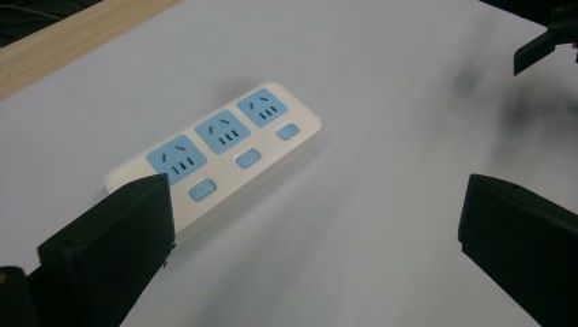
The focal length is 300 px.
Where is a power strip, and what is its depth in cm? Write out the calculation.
Position in the image: (232, 149)
Endpoints: (190, 124), (243, 194)
Size in the image = √((243 − 190)² + (194 − 124)²) = 88 px
Real size ≈ 7.2 cm
Depth = focal length × real size ÷ size in the image = 300 × 7.2 ÷ 88 = 24.5 cm
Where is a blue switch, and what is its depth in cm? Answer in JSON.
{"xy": [250, 157], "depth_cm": 23.0}
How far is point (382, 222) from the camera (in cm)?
24.5
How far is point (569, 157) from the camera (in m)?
0.307
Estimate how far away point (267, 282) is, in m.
0.210
